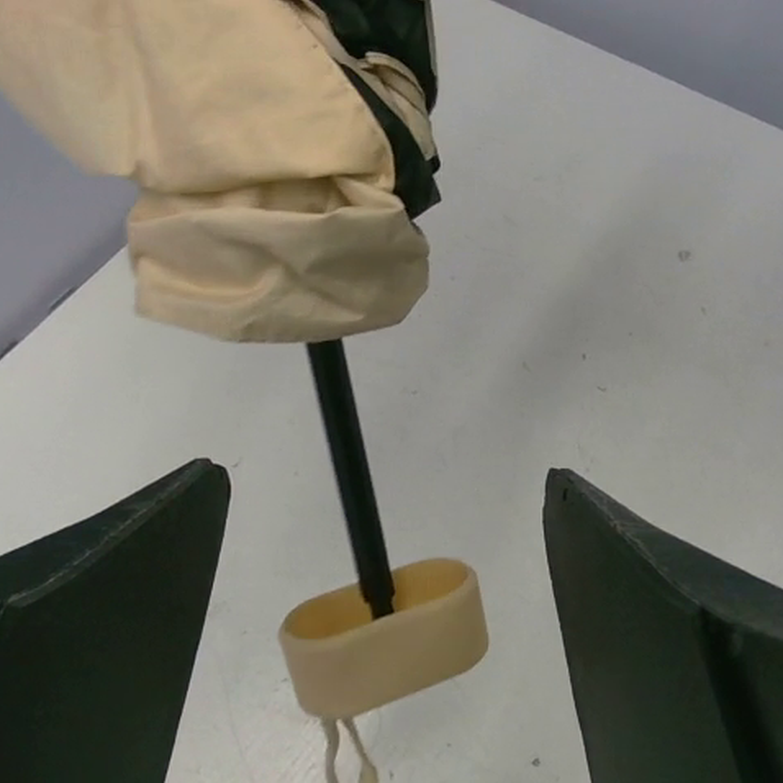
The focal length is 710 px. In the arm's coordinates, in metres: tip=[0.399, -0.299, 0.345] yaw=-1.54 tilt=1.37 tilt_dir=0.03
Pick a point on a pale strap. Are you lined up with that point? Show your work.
Pale strap: pixel (334, 742)
Going straight down, the gripper lands at: (400, 673)
Offset right in the image ≈ -0.039 m
Offset up in the image ≈ -0.040 m
Image right, in the arm's axes = (cos(yaw), sin(yaw)) = (cos(-1.54), sin(-1.54)) = (0.031, -1.000)
Image up, in the arm's axes = (-sin(yaw), cos(yaw)) = (1.000, 0.031)
Move = offset right × image right + offset up × image up = -0.039 × (0.031, -1.000) + (-0.040) × (1.000, 0.031) = (-0.041, 0.038) m
Target = tip + move = (0.399, -0.299) + (-0.041, 0.038) = (0.358, -0.261) m
Length of the move = √((-0.041)² + 0.038²) = 0.056 m
Lined up (within 0.02 m)? 0.056 ≥ 0.02, so no
